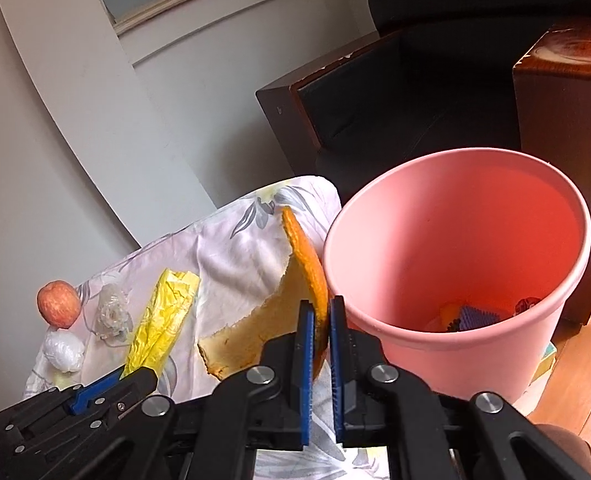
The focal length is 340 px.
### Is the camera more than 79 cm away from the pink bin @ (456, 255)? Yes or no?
No.

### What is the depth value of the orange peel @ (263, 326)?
15.2 cm.

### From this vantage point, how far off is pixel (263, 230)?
43.3 cm.

